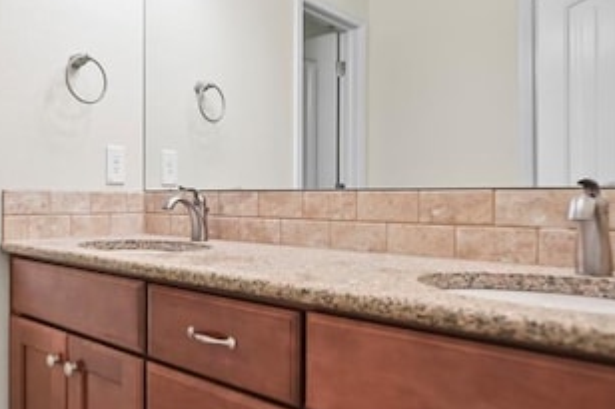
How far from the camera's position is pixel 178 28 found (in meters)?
1.81

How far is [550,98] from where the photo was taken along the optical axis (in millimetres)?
1273

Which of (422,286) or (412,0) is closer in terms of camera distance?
(422,286)

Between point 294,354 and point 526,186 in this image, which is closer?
point 294,354

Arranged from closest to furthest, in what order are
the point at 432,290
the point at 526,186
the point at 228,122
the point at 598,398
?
the point at 598,398 → the point at 432,290 → the point at 526,186 → the point at 228,122

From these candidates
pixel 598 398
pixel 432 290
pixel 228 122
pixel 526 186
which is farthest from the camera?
pixel 228 122

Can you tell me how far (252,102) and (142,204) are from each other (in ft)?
1.78

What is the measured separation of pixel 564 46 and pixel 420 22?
12.6 inches

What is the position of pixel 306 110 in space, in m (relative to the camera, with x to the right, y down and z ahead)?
(-0.02, -0.27, 1.59)

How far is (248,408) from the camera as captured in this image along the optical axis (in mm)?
884

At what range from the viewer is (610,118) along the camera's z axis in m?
1.22

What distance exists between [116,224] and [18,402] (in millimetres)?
635

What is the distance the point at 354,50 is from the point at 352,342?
0.96 metres

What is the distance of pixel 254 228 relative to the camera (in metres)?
1.64

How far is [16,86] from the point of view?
4.61 feet

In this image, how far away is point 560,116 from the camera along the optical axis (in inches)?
49.7

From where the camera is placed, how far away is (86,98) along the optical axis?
63.9 inches

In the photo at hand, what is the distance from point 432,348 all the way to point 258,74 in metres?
1.18

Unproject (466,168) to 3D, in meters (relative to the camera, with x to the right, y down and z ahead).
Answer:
(0.34, -0.08, 1.34)

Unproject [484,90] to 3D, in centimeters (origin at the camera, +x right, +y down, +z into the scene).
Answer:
(38, -26, 135)

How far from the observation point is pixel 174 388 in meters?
0.99

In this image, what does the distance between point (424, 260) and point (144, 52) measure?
1198 mm

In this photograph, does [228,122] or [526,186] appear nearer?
[526,186]
